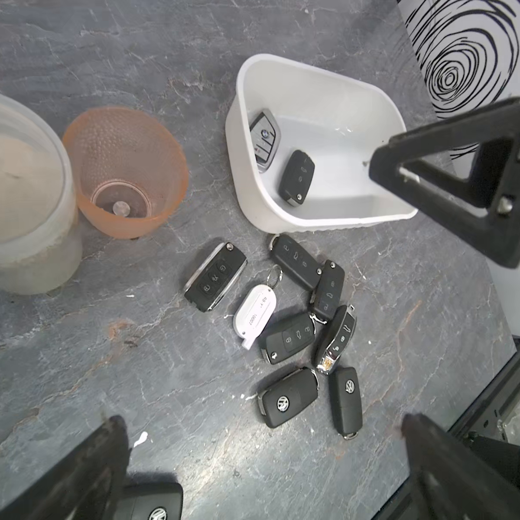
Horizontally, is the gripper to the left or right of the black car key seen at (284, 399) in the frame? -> left
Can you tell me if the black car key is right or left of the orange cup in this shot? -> right
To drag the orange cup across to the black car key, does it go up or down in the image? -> down
